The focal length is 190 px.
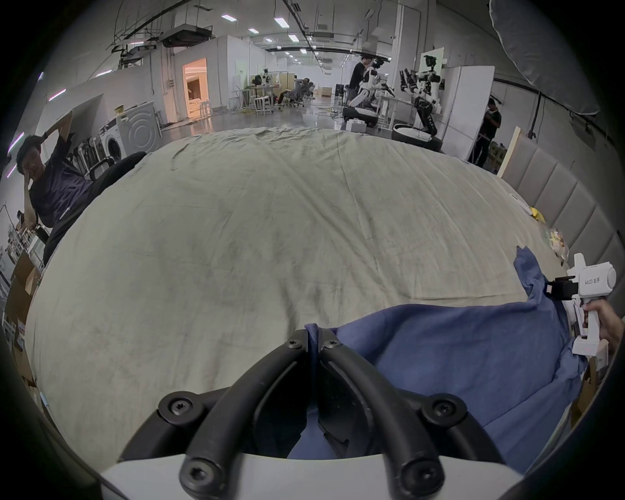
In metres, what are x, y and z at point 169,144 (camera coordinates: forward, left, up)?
(0.643, 0.715, 0.532)

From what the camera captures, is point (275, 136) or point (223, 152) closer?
point (223, 152)

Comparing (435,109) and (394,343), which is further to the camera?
(435,109)

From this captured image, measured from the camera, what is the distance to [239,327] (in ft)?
0.521

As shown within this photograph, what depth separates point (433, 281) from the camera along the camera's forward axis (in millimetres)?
207

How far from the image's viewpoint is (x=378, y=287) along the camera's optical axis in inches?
7.78

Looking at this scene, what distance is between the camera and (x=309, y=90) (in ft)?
14.816

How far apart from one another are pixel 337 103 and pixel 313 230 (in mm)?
6432

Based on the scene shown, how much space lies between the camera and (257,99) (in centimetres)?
348.7

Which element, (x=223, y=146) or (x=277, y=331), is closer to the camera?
(x=277, y=331)

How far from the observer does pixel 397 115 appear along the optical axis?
10.978 ft

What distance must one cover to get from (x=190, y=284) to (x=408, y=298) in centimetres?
25.1

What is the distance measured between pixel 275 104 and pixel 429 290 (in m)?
6.493

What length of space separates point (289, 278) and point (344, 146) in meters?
0.503

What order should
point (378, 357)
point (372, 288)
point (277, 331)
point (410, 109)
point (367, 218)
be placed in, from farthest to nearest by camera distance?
point (410, 109)
point (367, 218)
point (372, 288)
point (277, 331)
point (378, 357)

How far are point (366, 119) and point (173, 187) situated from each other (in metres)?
3.719

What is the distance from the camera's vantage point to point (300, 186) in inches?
12.95

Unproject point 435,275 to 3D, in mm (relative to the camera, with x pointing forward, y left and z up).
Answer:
(213, -164, -33)

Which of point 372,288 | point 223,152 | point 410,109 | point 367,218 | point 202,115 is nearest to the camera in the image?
point 372,288

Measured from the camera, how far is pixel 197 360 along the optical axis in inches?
5.17

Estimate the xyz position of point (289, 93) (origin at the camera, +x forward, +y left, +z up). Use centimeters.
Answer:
(436.1, 72.9, 487.4)

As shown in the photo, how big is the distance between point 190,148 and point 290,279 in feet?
2.243

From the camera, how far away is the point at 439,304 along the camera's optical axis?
0.607ft
